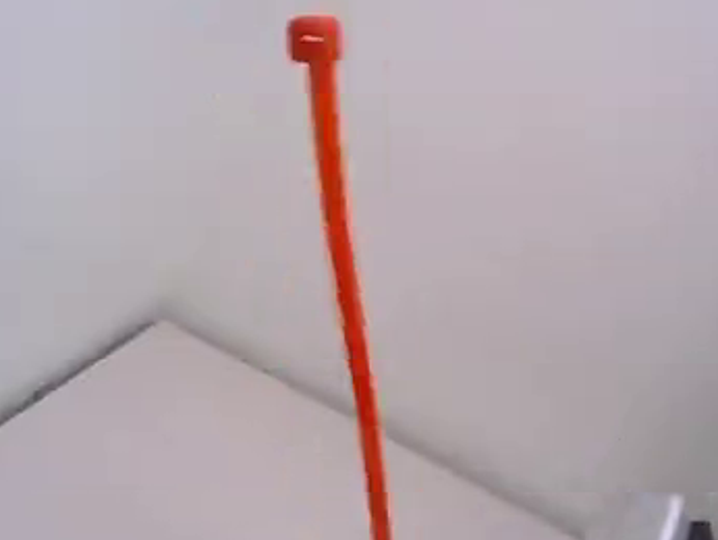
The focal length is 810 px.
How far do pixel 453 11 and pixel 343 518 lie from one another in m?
0.555

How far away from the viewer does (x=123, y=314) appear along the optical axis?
0.948m

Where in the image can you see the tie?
(353, 333)

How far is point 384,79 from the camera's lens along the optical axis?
92.5 cm

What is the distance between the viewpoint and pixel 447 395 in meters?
0.998

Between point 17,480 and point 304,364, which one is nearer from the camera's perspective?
point 17,480

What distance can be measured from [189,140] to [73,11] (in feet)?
0.945

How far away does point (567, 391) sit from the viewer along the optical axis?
955 mm

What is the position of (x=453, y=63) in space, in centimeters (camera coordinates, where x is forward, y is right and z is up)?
(89.9, 10.6, 22.8)

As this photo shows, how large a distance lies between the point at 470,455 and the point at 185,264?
432mm

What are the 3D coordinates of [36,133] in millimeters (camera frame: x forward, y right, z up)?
(637, -241, 102)

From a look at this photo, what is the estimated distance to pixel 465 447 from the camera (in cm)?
100.7

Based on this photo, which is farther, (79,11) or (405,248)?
(405,248)

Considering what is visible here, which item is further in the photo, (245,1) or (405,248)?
(405,248)

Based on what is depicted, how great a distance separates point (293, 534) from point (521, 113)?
1.660ft

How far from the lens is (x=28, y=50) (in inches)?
23.11

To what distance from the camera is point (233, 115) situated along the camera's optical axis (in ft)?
3.212

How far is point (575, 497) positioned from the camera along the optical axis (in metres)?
0.982
